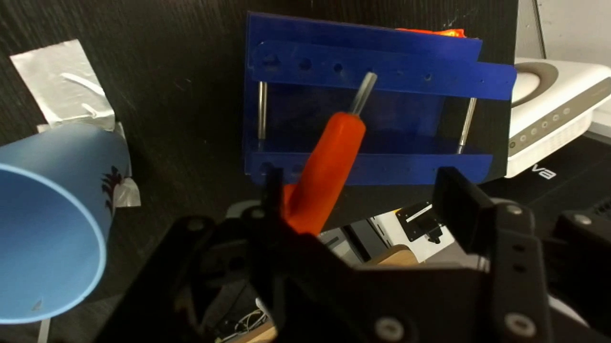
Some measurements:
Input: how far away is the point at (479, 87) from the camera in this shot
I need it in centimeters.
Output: Looks like 25.3 centimeters.
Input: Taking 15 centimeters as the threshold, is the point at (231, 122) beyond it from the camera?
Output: Yes.
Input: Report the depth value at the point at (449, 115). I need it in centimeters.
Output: 33.2 centimeters from the camera.
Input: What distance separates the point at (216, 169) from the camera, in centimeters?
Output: 31.2 centimeters.
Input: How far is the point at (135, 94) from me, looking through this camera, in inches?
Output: It's roughly 10.8 inches from the lens.
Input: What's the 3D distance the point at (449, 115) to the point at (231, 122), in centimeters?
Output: About 20.2 centimeters, straight-line.
